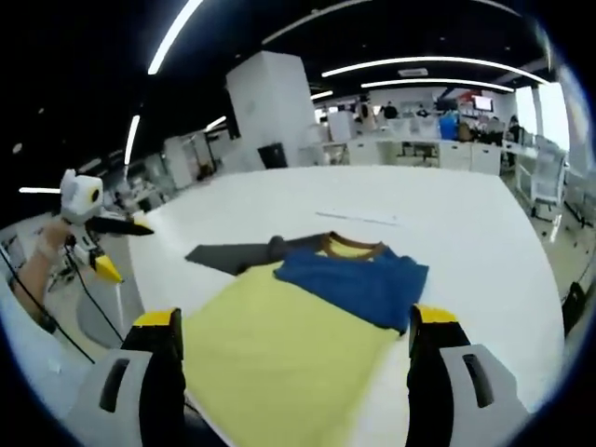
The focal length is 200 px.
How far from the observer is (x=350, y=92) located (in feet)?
16.961

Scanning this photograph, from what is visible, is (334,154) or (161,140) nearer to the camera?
(334,154)

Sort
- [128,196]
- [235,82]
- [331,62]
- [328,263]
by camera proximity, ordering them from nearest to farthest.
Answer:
[328,263]
[235,82]
[331,62]
[128,196]

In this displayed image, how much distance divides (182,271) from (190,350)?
293 mm

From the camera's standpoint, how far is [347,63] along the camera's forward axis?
3606 mm

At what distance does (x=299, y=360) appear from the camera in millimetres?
229

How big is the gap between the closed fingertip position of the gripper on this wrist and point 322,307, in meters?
0.203

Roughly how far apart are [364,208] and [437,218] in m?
0.232

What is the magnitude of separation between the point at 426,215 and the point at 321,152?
3033 mm

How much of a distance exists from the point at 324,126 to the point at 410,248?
8.728 ft

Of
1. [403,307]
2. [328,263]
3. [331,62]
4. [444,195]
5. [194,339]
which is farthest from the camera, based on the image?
[331,62]

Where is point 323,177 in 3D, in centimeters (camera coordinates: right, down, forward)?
(15.6, -24.7, 101.9)

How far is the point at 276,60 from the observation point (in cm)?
245.1

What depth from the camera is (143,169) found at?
4.357 meters

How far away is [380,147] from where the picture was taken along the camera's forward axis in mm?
2231

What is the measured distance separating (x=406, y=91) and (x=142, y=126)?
7.556 metres

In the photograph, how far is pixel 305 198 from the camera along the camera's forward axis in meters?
0.785

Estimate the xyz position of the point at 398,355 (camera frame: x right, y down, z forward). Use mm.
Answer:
(139, 175, 194)

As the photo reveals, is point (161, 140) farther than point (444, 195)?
Yes

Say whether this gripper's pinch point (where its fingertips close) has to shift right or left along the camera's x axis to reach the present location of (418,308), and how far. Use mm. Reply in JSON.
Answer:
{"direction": "right", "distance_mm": 60}

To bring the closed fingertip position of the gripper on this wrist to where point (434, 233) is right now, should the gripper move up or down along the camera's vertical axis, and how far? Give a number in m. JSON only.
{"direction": "up", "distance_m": 0.033}

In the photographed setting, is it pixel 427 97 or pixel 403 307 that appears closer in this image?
pixel 403 307

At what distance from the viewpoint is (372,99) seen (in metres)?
5.076

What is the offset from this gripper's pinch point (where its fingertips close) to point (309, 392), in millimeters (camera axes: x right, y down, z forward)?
(8, 157, 54)

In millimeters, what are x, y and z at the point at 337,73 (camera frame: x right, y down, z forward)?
(1209, -4204, 4225)

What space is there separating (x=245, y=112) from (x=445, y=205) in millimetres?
3471

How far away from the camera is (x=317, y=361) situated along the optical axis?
22.2 centimetres
